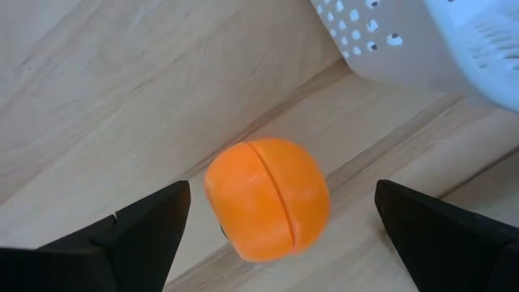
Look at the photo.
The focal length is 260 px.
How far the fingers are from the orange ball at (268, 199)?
My estimate: 15mm.
